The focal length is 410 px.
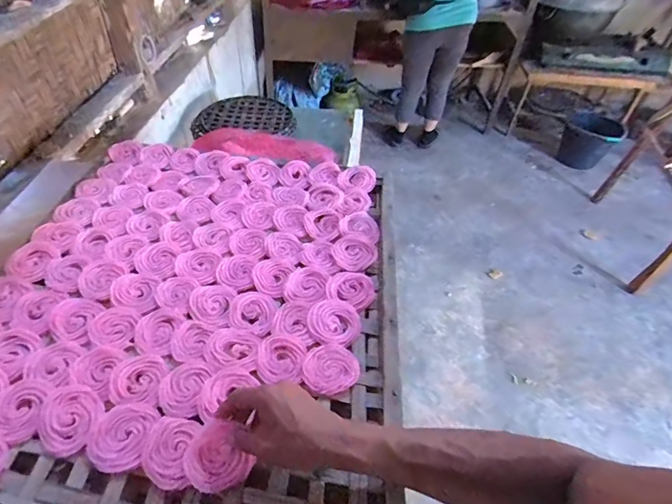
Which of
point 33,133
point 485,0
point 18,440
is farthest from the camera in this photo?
point 485,0

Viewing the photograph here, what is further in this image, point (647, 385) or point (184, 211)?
point (647, 385)

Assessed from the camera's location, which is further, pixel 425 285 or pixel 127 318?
pixel 425 285

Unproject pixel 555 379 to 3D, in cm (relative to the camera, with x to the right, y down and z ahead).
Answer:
(78.1, 46.2, 158.6)

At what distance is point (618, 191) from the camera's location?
2.328m

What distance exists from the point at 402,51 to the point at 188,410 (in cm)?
237.5

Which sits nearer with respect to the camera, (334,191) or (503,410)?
(334,191)

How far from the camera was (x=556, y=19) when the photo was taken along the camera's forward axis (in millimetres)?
2368

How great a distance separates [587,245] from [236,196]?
72.95 inches

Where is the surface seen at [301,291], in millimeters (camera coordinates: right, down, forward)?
(-55, 60, 625)

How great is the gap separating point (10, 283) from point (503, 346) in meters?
1.590

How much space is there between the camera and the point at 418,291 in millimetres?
1836

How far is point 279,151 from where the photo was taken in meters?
1.344

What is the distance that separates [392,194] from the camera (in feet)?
6.944

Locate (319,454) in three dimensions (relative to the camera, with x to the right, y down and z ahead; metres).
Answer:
(-0.017, 0.188, 0.381)

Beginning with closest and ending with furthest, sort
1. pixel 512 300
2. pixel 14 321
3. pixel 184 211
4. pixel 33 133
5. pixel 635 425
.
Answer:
pixel 14 321 < pixel 184 211 < pixel 33 133 < pixel 635 425 < pixel 512 300

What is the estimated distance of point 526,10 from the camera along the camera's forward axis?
2.347m

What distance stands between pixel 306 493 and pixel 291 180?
549mm

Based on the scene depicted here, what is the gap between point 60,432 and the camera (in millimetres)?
435

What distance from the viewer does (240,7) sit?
2.176 m

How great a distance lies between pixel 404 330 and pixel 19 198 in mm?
1357

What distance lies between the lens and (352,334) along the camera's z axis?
0.581m

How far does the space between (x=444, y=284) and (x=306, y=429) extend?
5.208 ft
